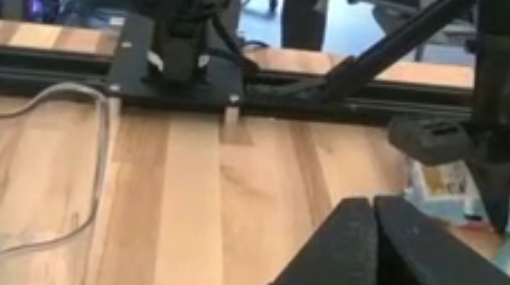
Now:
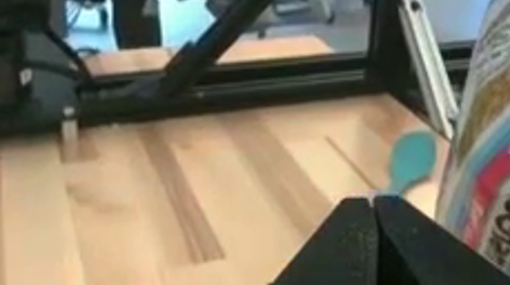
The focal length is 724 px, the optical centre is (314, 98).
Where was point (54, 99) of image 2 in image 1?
[224, 84]
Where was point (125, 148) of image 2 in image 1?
[277, 141]
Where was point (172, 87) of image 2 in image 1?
[328, 95]
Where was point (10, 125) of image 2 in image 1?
[183, 101]
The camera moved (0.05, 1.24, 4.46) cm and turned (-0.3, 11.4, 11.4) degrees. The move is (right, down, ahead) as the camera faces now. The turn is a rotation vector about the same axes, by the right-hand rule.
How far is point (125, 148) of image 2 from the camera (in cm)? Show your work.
In image 1: (277, 141)
Lens distortion: small
Without the rotation = (277, 141) rotated by (0.3, -11.4, -11.4) degrees = (139, 160)
Disparity in x = 139 - 125 = 14 px
Pixels from centre = 139 - 314 = -175 px
Depth = (focal length × move right - pixels from centre × move ahead) / disparity = (724 × 0.05 - (-175) × 4.46) / 14 = (36.2 - (-780.5)) / 14 = 816.7 / 14 = 58.3 cm
